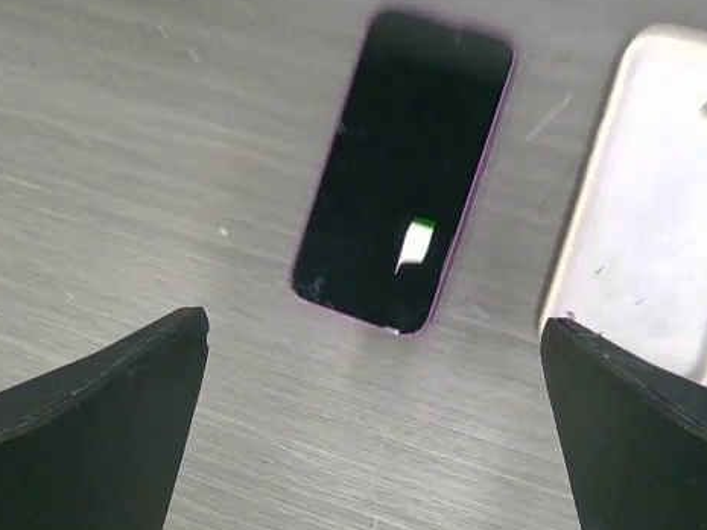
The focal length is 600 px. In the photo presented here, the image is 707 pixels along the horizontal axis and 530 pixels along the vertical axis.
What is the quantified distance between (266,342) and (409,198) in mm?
99

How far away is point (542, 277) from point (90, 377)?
21.3 cm

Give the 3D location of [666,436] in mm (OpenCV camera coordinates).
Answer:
(45, 25, 83)

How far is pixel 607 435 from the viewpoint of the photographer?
0.105 metres

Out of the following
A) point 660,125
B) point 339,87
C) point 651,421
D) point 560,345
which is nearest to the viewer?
point 651,421

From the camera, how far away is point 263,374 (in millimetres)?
296

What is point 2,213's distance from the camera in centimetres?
32.3

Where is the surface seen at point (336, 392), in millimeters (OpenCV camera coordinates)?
(-8, 61, 289)

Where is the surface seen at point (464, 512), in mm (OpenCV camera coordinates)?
(52, 116, 278)

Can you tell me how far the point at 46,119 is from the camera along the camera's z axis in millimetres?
317

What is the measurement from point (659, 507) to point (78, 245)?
0.982 feet

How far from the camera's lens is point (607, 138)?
258 mm

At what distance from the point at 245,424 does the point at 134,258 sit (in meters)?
0.101

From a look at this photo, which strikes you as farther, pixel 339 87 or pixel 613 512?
pixel 339 87

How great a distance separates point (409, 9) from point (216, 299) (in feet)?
0.553

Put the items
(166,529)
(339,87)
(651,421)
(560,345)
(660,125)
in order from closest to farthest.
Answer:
1. (651,421)
2. (560,345)
3. (660,125)
4. (339,87)
5. (166,529)

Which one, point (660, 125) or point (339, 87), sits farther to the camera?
point (339, 87)

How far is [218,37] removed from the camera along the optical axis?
0.297 m

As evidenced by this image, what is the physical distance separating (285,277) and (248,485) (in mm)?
105

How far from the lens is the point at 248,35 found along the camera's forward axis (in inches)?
11.57

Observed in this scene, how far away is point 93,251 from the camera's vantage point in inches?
12.31

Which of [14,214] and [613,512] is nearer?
[613,512]

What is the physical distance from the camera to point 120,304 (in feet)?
1.018
